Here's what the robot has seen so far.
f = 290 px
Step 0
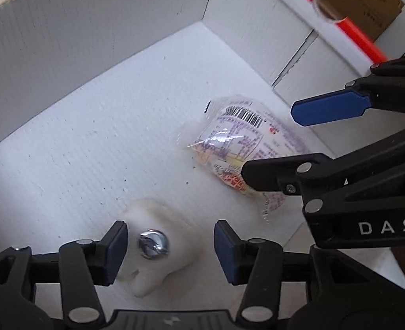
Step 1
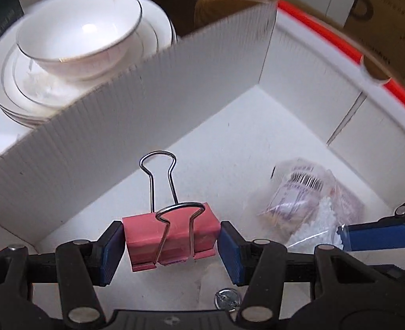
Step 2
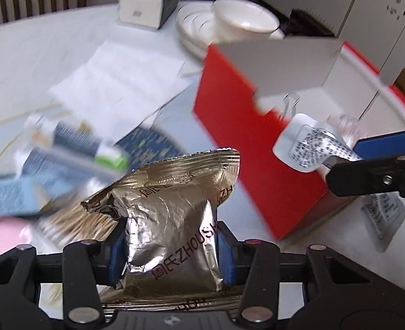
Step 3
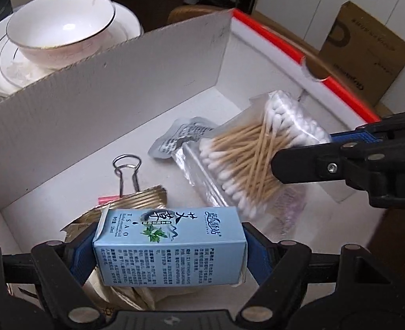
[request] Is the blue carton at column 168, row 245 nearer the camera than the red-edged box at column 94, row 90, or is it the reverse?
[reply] That would be the blue carton.
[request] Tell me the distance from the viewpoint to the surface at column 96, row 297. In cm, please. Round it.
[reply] It's about 17 cm away.
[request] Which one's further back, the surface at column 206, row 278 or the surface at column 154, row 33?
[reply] I'd go with the surface at column 154, row 33.
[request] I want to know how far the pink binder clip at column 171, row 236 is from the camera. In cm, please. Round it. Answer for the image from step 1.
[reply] 15 cm, roughly.
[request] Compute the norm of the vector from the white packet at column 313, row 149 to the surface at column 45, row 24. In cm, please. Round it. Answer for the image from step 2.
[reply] 54 cm or so.
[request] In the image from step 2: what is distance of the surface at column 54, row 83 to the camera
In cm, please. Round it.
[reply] Around 38 cm.
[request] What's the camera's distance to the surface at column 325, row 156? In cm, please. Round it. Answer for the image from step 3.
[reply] The surface at column 325, row 156 sits about 13 cm away.
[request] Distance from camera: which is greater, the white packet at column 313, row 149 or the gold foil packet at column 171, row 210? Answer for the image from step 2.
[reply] I'd go with the white packet.
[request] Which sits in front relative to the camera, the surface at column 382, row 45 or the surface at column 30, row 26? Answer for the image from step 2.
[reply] Pretty sure it's the surface at column 30, row 26.
